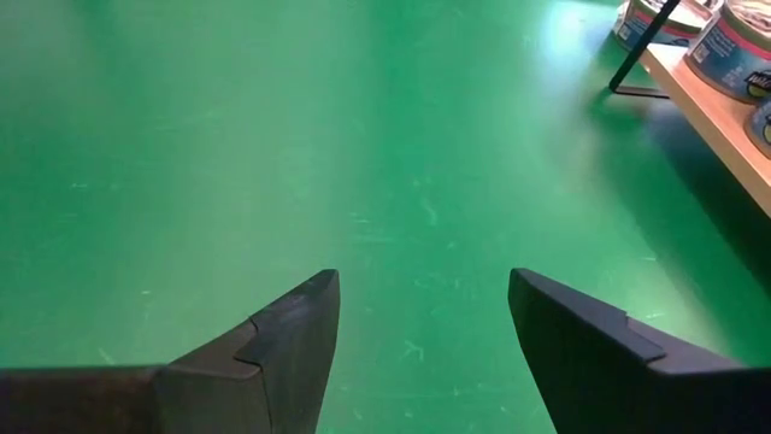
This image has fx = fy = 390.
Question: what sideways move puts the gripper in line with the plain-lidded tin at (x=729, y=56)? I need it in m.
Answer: right by 0.236 m

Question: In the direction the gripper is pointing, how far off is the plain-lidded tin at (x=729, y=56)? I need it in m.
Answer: 0.212 m

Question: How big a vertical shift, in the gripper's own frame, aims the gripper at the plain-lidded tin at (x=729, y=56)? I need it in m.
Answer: up by 0.067 m

